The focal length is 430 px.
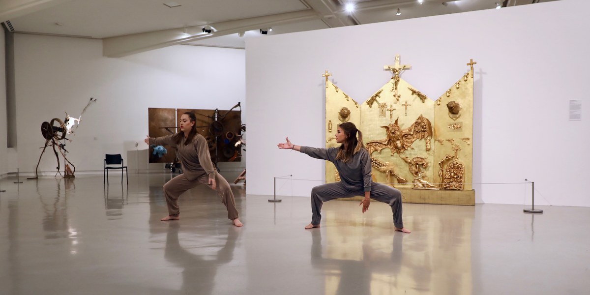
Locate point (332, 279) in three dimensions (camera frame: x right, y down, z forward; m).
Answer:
(0.26, 0.93, 3.05)

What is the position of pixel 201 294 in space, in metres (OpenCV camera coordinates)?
(-0.60, 0.93, 2.75)

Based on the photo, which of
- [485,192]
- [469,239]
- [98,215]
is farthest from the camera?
[485,192]

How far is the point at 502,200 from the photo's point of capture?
691cm

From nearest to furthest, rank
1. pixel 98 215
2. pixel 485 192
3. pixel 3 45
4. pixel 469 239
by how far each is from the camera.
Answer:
pixel 469 239, pixel 98 215, pixel 485 192, pixel 3 45

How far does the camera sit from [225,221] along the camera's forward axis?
5391 mm

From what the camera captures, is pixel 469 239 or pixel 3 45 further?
pixel 3 45

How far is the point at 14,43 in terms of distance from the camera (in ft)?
42.8

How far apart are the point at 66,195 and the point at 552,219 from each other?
7982 millimetres

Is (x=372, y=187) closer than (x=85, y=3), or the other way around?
(x=372, y=187)

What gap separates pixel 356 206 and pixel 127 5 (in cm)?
776

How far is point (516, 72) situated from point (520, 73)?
7cm

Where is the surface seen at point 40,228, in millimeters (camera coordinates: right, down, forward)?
(-2886, 923, 4898)

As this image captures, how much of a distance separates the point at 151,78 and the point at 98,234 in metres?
10.6

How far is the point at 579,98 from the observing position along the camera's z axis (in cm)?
660

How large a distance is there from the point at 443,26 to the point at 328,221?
402 cm

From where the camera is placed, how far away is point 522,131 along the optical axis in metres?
6.81

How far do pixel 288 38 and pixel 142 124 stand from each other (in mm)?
8020

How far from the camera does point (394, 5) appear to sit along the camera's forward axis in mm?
10305

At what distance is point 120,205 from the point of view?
679cm

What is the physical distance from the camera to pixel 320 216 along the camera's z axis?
4957 millimetres

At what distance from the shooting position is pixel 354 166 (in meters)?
4.79
